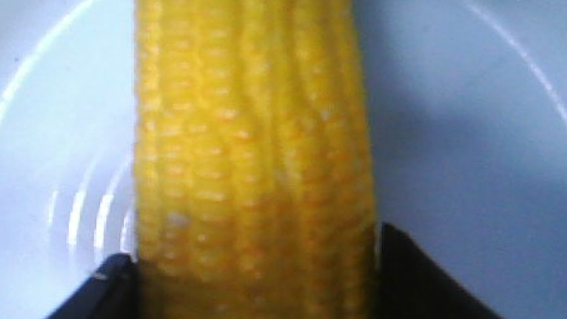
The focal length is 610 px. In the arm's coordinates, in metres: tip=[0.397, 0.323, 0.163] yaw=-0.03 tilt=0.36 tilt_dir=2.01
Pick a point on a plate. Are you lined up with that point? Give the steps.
Plate: at (511, 79)
Where the gripper would land: (268, 297)
Gap right in the picture ~ 0.049 m
Gap up in the picture ~ 0.040 m
Picture right, in the arm's axes = (cos(yaw), sin(yaw)) = (cos(-0.03), sin(-0.03)) = (1.000, -0.030)
Picture up, in the arm's axes = (-sin(yaw), cos(yaw)) = (0.030, 1.000)
Move = gap right * picture right + gap up * picture up = 0.049 * (1.000, -0.030) + 0.040 * (0.030, 1.000) = (0.050, 0.039) m
Goal = tip + move = (0.397, 0.323) + (0.050, 0.039) = (0.447, 0.362) m
Length of the move = sqrt(0.050**2 + 0.039**2) = 0.063 m
Lined up (within 0.02 m)? 0.063 >= 0.02, so no
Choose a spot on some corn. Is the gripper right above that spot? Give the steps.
Corn: at (254, 185)
Where the gripper would land: (268, 297)
Gap right in the picture ~ 0.000 m
Gap up in the picture ~ 0.023 m
Picture right, in the arm's axes = (cos(yaw), sin(yaw)) = (cos(-0.03), sin(-0.03)) = (1.000, -0.030)
Picture up, in the arm's axes = (-sin(yaw), cos(yaw)) = (0.030, 1.000)
Move = gap right * picture right + gap up * picture up = 0.000 * (1.000, -0.030) + 0.023 * (0.030, 1.000) = (0.001, 0.023) m
Goal = tip + move = (0.397, 0.323) + (0.001, 0.023) = (0.398, 0.346) m
Length of the move = sqrt(0.001**2 + 0.023**2) = 0.023 m
Lined up (within 0.02 m)? 0.023 >= 0.02, so no
